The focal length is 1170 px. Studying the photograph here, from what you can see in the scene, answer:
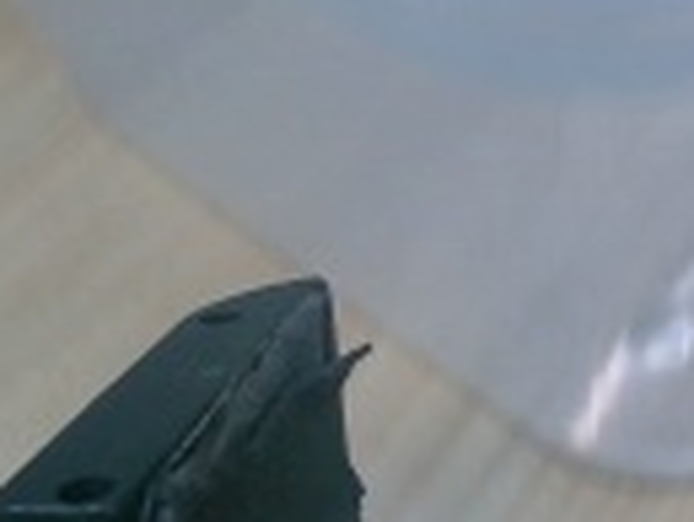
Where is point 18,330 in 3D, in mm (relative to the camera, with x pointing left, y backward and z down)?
(55, -224, 13)

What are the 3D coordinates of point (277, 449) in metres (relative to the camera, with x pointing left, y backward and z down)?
(0.005, -0.086, 0.013)

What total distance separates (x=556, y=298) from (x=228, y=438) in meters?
0.125

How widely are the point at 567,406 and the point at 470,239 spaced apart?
0.039 m

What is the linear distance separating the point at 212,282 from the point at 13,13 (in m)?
0.095

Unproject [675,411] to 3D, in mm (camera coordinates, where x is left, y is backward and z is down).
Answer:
(-52, -179, 24)

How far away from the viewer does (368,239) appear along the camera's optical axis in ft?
0.709

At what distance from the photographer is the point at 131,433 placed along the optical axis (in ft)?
0.262

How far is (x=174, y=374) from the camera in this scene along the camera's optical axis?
0.289 feet

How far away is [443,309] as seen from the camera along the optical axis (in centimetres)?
20.3

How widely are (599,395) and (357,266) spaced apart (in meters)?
0.051

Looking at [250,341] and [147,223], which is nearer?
[250,341]

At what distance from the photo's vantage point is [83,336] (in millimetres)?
220

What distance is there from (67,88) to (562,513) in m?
0.142

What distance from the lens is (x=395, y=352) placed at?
7.90 inches

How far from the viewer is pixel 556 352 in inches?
7.55

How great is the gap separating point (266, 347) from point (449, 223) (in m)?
0.127

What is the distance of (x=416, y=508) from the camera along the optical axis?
0.182 metres

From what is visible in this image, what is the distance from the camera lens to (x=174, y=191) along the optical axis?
0.775ft
